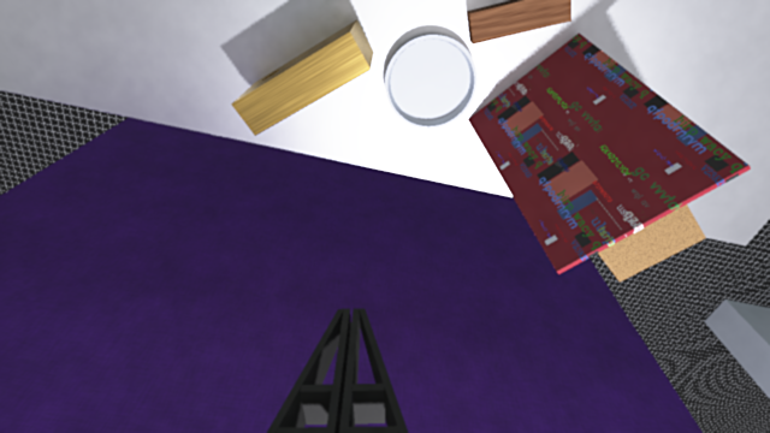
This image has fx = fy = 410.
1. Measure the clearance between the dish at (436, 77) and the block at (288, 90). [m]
0.019
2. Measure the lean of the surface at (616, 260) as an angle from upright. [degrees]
90
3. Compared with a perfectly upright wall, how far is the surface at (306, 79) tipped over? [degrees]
90
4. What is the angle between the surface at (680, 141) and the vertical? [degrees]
17
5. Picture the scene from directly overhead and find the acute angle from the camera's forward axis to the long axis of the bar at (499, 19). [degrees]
75
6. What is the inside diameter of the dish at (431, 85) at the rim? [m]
0.095
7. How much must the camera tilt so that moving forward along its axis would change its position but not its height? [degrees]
57
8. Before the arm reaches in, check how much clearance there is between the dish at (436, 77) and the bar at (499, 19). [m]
0.007
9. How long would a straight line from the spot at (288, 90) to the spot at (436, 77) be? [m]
0.168
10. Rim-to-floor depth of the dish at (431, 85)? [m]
0.014
